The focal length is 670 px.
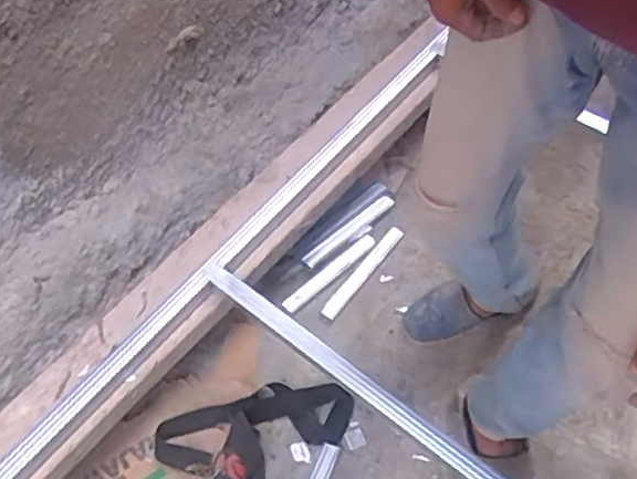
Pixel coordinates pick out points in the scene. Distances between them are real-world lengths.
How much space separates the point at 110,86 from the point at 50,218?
0.21 m

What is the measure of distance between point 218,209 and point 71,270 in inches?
10.57

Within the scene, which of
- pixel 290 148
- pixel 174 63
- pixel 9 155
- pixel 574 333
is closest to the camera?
pixel 574 333

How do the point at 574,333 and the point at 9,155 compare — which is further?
the point at 9,155

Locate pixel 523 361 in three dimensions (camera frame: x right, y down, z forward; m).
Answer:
(0.282, 0.167, 0.919)

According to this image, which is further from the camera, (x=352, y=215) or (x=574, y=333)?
(x=352, y=215)

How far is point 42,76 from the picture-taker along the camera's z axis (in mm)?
869

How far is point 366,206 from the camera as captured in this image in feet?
4.43

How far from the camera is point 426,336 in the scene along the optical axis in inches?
48.22

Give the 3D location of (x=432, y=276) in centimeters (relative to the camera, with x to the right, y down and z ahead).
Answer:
(22.0, 7.0, 128.9)

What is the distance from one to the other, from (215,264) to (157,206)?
14.9 cm

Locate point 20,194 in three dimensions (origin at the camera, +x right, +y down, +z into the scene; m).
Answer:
(-0.402, -0.062, 0.927)

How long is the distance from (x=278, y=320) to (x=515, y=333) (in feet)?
1.58

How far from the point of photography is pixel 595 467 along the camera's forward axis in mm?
1111

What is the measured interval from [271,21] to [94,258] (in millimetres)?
511

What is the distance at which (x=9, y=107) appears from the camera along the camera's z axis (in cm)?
85.2

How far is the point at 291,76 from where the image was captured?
126.2cm

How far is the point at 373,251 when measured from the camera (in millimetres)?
1305

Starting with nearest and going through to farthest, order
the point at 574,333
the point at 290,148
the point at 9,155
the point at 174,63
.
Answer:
the point at 574,333 → the point at 9,155 → the point at 174,63 → the point at 290,148

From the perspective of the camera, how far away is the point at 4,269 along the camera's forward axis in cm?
95.5

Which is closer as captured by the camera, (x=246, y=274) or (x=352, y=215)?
(x=246, y=274)

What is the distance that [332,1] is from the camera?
1.31m

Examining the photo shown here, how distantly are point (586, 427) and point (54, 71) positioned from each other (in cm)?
100.3
